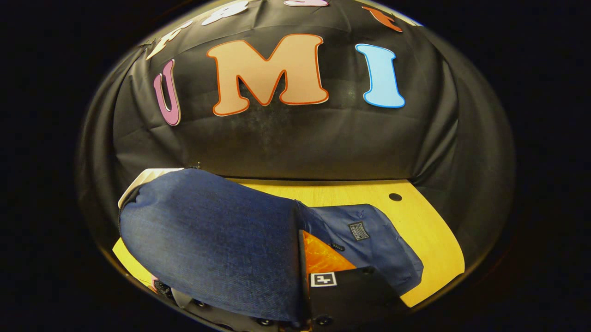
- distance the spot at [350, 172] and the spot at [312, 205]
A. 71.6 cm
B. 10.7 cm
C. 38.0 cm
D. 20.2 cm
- D.
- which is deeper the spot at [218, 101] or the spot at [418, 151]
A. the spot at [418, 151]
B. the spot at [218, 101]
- A.
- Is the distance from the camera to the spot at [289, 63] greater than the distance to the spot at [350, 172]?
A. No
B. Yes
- A.
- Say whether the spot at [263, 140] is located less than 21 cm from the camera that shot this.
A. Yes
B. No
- B.
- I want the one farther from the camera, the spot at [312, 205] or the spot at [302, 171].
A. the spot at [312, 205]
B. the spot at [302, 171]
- B.
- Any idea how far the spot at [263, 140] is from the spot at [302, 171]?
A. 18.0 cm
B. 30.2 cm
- A.
